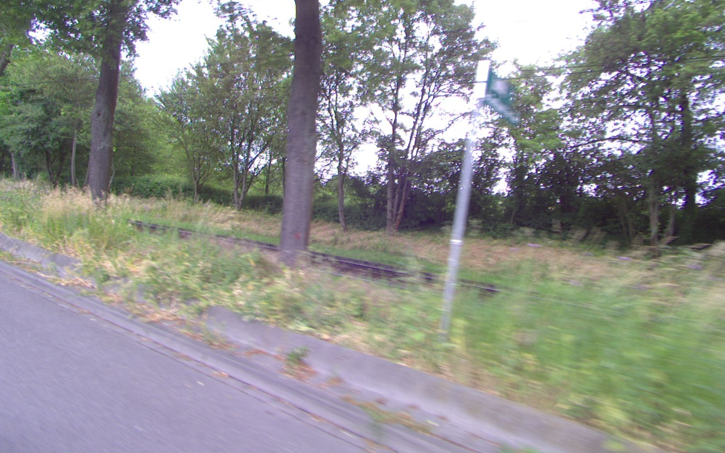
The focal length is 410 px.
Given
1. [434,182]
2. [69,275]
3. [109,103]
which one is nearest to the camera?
[69,275]

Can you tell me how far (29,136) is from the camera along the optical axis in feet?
120

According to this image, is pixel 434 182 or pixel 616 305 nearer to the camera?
pixel 616 305

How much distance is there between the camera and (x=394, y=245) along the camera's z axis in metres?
19.5

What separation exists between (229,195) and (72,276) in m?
26.0

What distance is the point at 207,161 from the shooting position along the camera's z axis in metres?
29.0

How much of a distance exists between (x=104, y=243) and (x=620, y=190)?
18.5m

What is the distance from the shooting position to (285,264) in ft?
25.2

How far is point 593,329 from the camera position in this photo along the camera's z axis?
366cm

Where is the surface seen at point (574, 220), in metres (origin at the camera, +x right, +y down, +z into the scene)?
(10.50, -0.29, 20.39)

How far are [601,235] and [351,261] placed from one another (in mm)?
12018

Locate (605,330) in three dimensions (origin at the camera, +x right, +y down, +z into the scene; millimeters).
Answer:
(2382, 977, 4024)

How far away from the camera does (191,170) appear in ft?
104

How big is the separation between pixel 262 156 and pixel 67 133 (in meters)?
20.3

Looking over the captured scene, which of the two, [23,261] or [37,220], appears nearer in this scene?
[23,261]

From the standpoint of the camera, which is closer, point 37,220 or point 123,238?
point 37,220

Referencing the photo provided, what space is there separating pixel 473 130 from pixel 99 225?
7.53 metres

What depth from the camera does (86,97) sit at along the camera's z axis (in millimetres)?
34019

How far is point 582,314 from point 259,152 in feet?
88.4

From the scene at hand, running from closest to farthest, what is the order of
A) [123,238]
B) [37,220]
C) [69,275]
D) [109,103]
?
1. [69,275]
2. [37,220]
3. [123,238]
4. [109,103]

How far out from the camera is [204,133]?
2741cm

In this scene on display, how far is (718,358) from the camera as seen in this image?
3.03 m

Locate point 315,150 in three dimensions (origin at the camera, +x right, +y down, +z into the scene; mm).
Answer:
(-879, -1361, 7747)
